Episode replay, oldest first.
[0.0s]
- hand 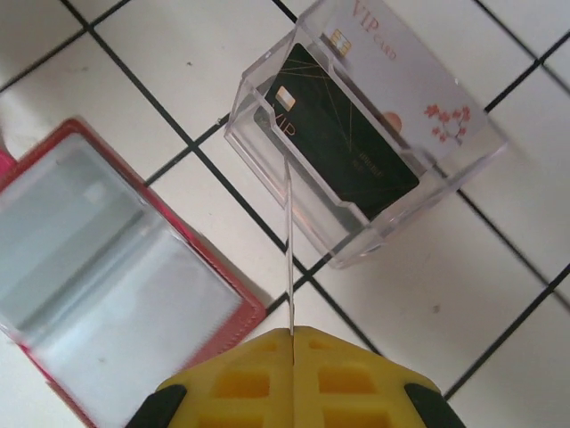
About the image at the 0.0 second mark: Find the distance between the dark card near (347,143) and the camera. About 0.172 m.
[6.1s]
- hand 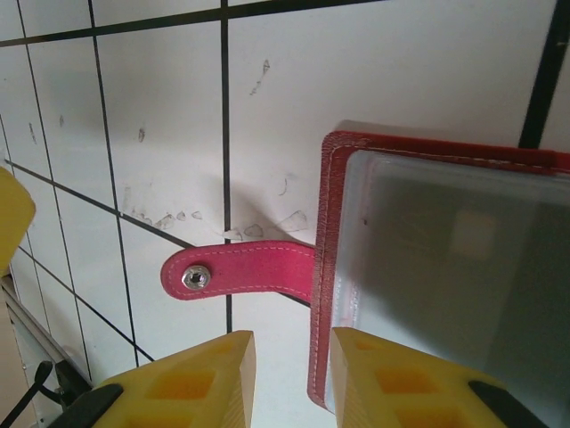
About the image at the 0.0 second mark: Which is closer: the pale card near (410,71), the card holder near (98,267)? The pale card.
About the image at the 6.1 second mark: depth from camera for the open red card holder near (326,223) About 0.113 m.
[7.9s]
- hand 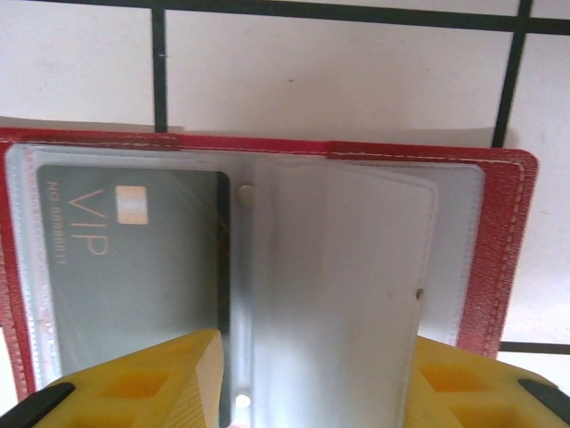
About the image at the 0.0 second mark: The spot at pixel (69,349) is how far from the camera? About 0.180 m.
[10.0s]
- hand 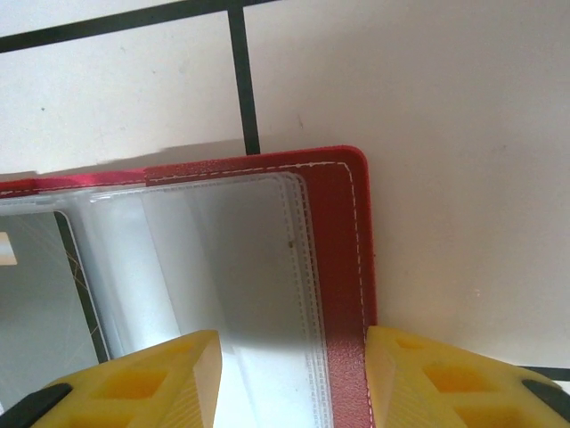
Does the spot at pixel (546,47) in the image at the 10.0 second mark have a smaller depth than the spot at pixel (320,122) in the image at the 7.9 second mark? Yes.
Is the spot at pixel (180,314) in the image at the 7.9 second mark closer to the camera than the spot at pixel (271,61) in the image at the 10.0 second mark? No.
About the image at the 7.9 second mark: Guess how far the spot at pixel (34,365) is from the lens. About 0.117 m.
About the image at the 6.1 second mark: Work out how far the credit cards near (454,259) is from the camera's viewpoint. About 0.088 m.
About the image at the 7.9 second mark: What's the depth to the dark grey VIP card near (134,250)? About 0.104 m.
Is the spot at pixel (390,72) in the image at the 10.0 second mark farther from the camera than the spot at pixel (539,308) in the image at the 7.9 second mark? No.
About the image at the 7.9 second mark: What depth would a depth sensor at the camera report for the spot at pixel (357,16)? About 0.095 m.
